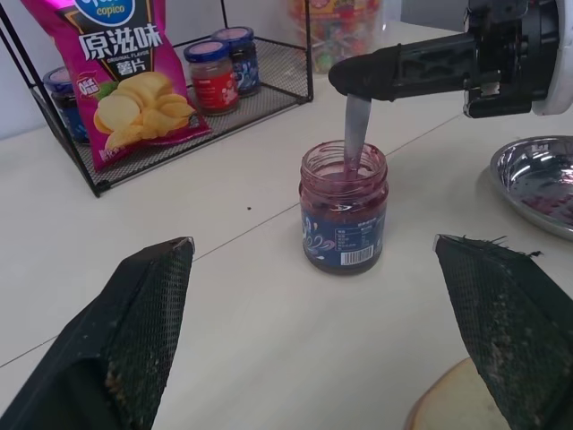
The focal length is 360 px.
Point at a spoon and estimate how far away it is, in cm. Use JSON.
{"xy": [354, 134], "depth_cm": 22.3}
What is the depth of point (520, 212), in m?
0.260
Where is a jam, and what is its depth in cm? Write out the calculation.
Location: (345, 209)
Edge pixels: (301, 207), (385, 207)
Apparent size = 385 - 301 = 84 px
Real size: about 5.3 cm
Depth = focal length * real size / apparent size = 360 * 5.3 / 84 = 22.7 cm
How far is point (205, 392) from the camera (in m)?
0.195
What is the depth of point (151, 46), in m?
0.337
